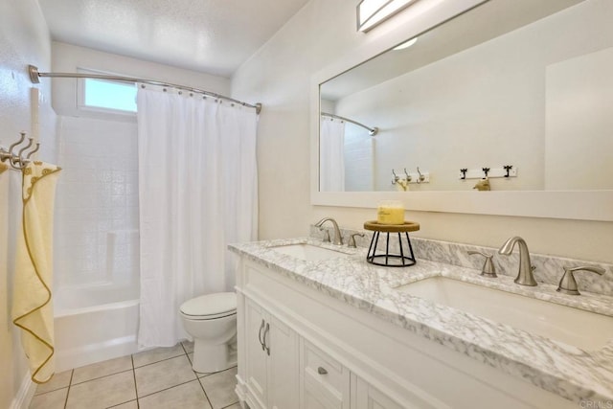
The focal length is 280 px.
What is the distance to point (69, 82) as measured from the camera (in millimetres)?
2398

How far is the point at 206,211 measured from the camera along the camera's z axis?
2270 mm

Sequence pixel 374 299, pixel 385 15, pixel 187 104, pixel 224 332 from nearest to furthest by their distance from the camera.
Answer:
pixel 374 299 < pixel 385 15 < pixel 224 332 < pixel 187 104

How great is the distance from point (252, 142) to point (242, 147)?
0.10 meters

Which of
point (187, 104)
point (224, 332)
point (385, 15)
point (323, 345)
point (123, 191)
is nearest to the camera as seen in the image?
point (323, 345)

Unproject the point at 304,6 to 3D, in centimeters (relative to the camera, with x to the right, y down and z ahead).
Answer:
(-2, -135, 189)

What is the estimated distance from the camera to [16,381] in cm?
140

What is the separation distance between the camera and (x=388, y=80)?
1.39 metres

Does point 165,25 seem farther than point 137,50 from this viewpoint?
No

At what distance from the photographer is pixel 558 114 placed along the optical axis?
854 mm

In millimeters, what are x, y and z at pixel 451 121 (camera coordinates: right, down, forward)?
(589, -338, 1124)

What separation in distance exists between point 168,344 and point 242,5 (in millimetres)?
2479

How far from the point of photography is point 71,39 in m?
2.30

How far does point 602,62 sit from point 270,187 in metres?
1.93

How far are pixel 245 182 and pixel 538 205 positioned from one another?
1.99 metres

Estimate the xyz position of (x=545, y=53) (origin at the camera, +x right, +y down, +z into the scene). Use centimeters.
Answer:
(76, -48, 88)

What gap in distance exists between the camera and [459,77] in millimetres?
1102

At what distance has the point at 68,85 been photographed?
2.40 metres

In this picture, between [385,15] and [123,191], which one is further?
[123,191]

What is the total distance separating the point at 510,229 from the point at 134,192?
2.88 meters

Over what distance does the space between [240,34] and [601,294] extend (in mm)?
2541

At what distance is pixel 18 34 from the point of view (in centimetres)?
148

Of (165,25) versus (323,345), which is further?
(165,25)
